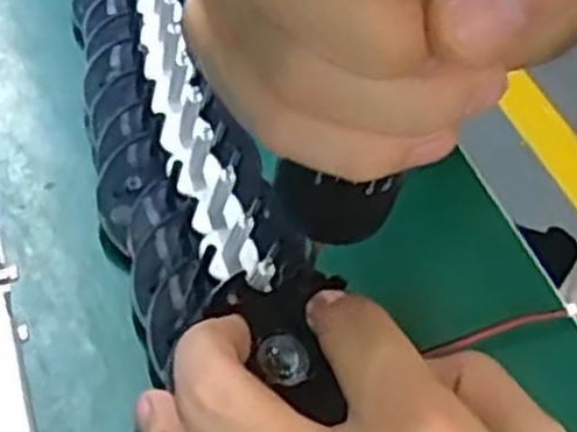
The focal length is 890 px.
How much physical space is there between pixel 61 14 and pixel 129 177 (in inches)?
4.66

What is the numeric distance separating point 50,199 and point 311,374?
0.410 feet

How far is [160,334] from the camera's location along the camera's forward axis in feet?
0.956

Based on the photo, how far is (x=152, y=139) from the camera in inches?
13.17

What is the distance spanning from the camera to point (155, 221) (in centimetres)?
31.7

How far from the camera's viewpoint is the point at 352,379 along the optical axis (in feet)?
0.740

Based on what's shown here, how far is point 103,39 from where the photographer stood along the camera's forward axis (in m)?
0.379

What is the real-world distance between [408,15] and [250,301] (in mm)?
135

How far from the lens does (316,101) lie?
0.180 meters

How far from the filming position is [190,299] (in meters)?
0.299

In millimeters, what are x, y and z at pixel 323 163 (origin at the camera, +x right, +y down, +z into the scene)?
(8, -12, 195)

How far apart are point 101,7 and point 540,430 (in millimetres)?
261

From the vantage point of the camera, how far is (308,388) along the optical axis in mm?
266

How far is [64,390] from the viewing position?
0.280 metres

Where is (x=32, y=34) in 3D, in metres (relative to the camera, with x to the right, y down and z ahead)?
(-0.115, -0.081, 0.394)

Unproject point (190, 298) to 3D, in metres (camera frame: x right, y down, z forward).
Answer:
(-0.033, 0.027, 0.299)

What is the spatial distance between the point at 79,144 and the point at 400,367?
18.3 centimetres
